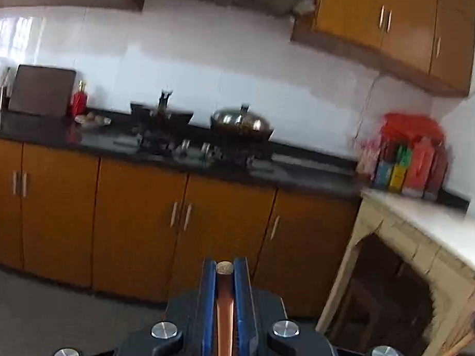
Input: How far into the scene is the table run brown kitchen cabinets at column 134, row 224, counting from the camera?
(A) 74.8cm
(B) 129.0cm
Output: B
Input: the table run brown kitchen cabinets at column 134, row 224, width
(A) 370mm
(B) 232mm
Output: A
